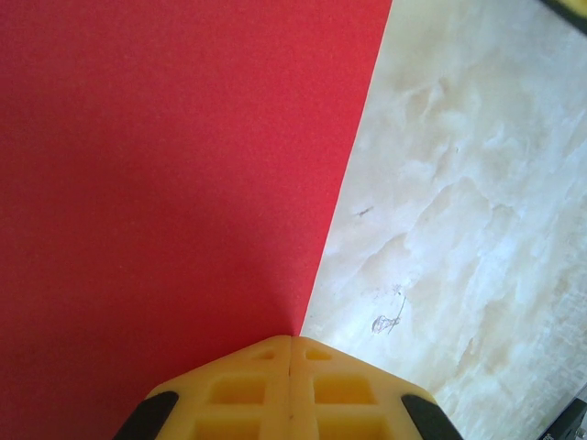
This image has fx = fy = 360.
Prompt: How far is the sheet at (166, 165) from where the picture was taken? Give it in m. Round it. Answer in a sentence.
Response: Looking through the camera, the sheet at (166, 165) is about 0.06m away.

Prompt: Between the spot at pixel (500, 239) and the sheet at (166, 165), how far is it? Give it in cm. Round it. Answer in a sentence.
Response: distance from the sheet at (166, 165) to the spot at pixel (500, 239) is roughly 14cm

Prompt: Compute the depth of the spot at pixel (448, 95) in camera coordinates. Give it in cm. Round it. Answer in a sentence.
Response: The camera sees the spot at pixel (448, 95) at a depth of 10cm.

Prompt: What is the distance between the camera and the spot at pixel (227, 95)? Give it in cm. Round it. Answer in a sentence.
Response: From the viewpoint of this photo, the spot at pixel (227, 95) is 6cm away.

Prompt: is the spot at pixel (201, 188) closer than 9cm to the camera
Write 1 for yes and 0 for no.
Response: 1

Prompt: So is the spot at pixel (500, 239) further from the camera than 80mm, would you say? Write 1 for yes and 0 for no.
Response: 1

